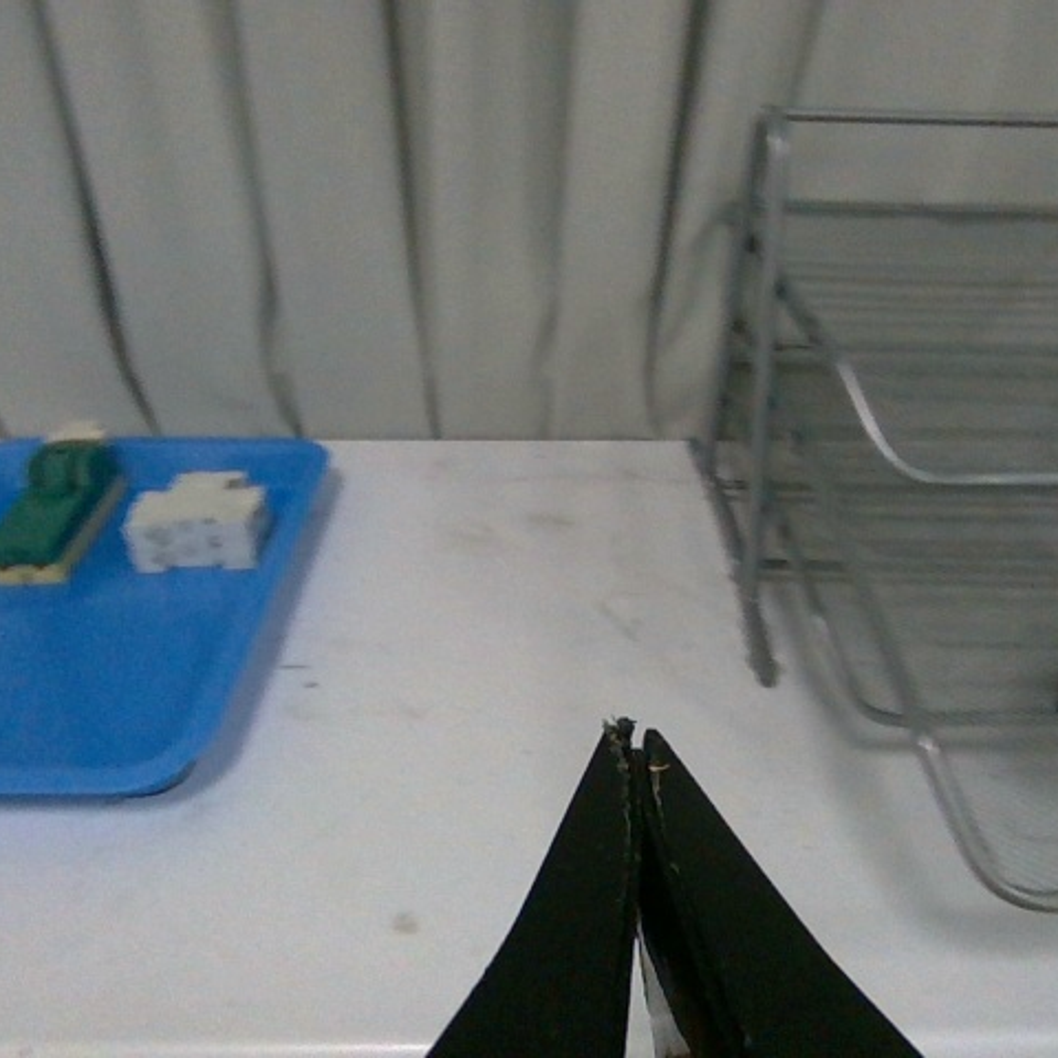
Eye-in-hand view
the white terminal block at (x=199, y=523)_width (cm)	8.5
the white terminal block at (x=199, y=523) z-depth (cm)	55.0
